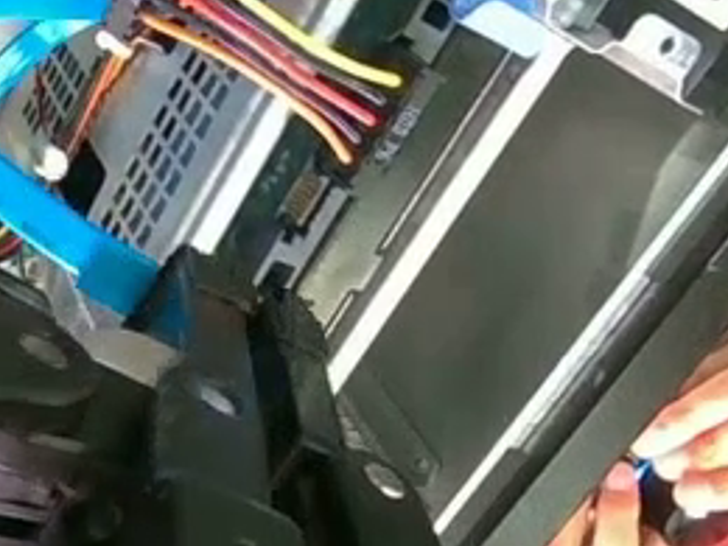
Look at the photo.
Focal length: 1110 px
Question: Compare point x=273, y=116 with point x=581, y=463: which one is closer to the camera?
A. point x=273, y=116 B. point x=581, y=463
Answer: A

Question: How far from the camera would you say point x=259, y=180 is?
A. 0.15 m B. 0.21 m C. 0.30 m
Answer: B

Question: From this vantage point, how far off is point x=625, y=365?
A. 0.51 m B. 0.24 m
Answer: B

